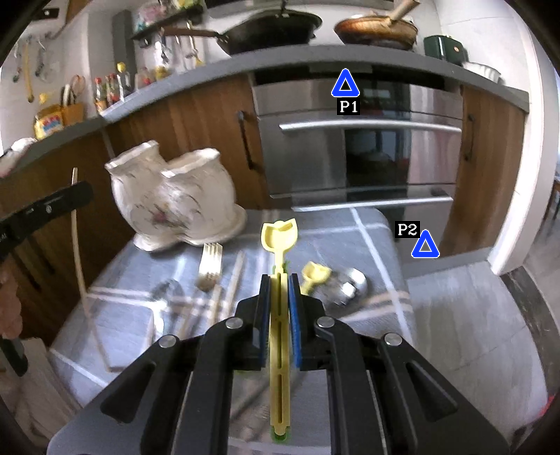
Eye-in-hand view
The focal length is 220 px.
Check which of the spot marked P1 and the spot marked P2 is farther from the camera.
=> The spot marked P2
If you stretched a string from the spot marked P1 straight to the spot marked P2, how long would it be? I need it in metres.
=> About 0.594 meters
